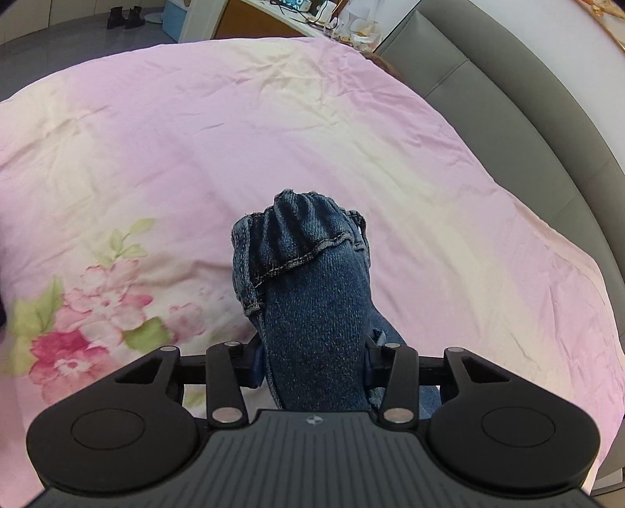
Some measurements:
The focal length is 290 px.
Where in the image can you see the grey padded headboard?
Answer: (527, 129)
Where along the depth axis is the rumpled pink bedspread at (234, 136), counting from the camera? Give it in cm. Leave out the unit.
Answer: 33.7
